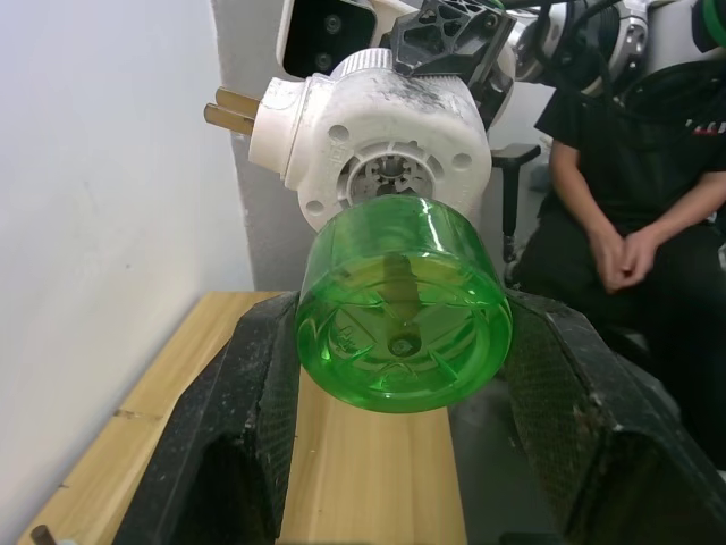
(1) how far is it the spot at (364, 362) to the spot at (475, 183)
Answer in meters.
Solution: approx. 0.062 metres
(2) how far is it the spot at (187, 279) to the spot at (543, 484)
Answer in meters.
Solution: approx. 0.602 metres
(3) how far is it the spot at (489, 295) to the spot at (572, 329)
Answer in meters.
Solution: approx. 0.016 metres
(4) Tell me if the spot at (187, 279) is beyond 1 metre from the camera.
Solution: no
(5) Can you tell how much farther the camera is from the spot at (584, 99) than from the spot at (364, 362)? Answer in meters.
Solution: approx. 0.215 metres
